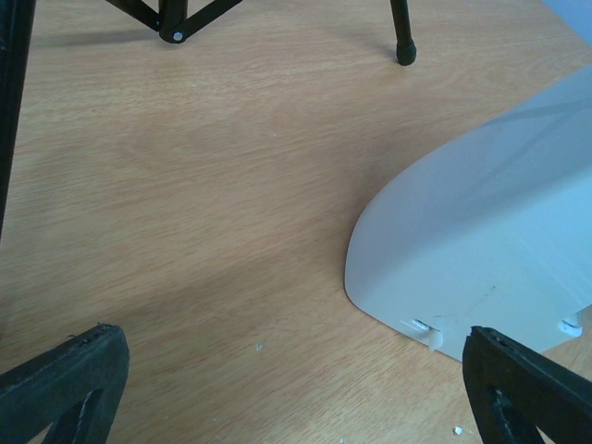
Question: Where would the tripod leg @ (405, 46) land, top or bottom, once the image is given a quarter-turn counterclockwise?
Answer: Top.

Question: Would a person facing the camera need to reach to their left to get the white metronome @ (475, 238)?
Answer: Yes.

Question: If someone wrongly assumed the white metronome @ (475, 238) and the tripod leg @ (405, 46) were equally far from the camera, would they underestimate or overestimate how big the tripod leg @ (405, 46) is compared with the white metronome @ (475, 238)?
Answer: Underestimate.

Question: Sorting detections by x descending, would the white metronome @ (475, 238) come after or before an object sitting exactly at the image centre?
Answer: Before.

